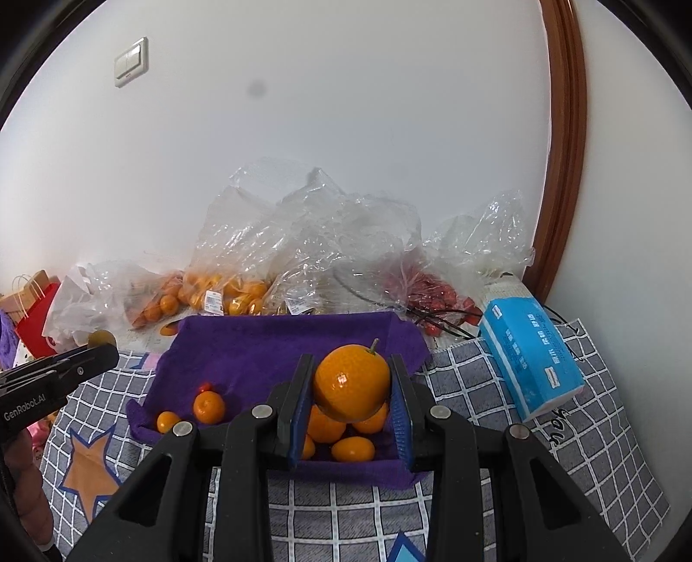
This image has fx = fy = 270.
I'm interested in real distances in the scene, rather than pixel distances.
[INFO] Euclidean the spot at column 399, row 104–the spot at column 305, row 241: 26.4cm
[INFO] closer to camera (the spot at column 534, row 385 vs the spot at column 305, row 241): the spot at column 534, row 385
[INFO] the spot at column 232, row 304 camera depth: 40.2cm
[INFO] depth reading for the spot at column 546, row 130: 33.2cm
